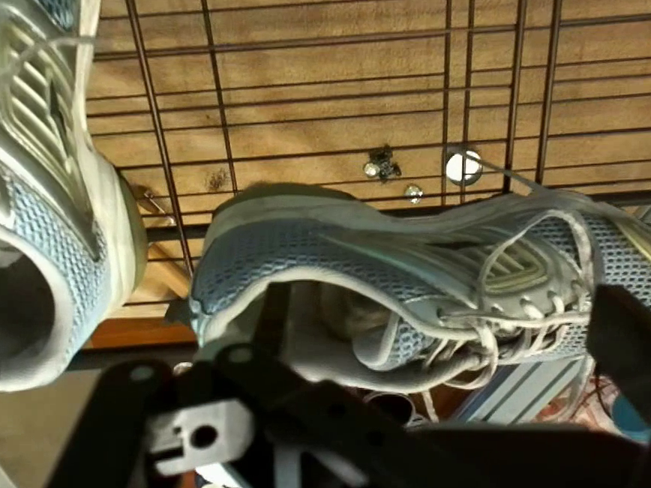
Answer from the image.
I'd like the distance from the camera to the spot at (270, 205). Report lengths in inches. 11.3 inches.
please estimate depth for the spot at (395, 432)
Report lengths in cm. 8.5 centimetres.
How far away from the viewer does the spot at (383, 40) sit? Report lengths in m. 0.563 metres.
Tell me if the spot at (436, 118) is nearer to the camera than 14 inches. Nope.
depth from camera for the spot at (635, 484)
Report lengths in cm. 7.2 centimetres.
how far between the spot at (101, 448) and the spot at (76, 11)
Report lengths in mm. 205 millimetres.
